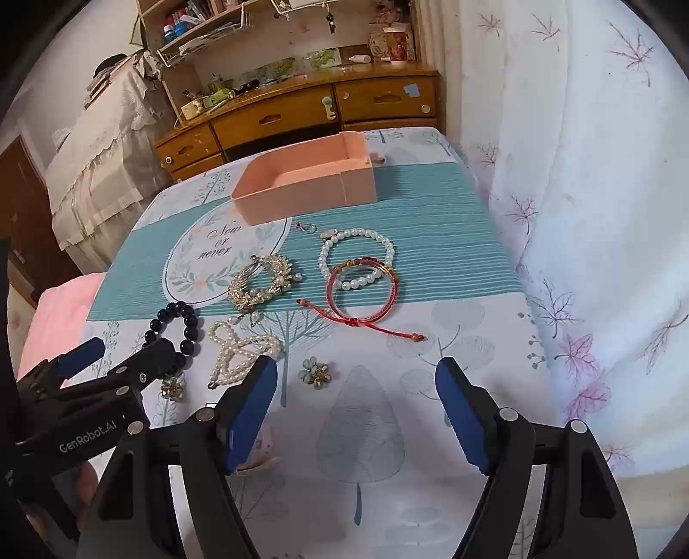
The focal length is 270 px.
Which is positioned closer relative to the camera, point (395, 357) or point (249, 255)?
point (395, 357)

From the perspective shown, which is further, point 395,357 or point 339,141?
point 339,141

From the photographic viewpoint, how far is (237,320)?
23.5 cm

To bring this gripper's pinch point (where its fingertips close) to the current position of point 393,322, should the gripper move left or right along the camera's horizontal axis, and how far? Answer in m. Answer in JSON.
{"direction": "right", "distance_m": 0.029}

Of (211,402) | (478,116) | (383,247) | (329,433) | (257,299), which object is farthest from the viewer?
(478,116)

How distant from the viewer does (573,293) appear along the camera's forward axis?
0.848 feet

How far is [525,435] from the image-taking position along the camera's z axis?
61 mm

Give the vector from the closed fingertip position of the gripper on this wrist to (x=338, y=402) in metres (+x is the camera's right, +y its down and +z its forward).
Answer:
(-0.014, 0.040, 0.051)

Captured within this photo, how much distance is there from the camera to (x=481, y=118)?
0.460 m

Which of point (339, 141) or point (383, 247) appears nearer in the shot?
point (383, 247)

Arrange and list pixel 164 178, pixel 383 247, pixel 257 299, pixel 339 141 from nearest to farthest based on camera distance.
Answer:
pixel 257 299 → pixel 383 247 → pixel 339 141 → pixel 164 178

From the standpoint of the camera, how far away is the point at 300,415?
0.178 meters

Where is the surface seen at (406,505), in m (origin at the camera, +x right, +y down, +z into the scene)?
(0.033, 0.137, 0.131)

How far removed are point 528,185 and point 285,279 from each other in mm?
449

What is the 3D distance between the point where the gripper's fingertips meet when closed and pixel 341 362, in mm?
70

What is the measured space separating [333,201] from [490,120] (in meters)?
0.460

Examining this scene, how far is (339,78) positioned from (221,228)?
0.696m

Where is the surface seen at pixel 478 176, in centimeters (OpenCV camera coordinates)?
(32.1, -31.4, 58.9)

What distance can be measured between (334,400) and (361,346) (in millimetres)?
47

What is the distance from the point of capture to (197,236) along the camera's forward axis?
332mm

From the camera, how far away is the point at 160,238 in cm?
36.1

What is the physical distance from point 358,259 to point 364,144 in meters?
0.175

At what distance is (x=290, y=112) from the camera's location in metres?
0.744

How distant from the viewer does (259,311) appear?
0.236 metres

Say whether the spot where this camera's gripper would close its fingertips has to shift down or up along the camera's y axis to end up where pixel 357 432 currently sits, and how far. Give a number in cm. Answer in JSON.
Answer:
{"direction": "down", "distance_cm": 5.8}

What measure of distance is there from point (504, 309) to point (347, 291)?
0.138 m

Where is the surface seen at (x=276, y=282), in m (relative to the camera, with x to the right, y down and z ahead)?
(-0.072, -0.012, 0.234)
